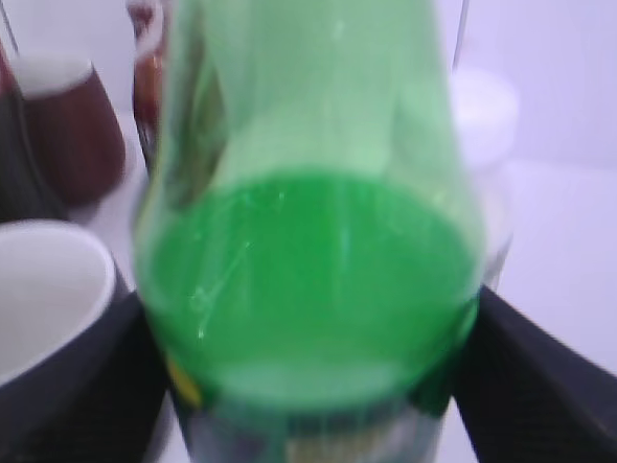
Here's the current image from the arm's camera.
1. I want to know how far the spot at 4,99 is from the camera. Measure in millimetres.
259
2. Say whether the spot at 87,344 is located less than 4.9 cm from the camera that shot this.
No
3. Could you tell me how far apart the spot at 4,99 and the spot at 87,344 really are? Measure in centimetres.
22.0
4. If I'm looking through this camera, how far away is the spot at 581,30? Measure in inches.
12.4
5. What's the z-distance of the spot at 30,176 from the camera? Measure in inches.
11.1
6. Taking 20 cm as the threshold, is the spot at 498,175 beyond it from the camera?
Yes
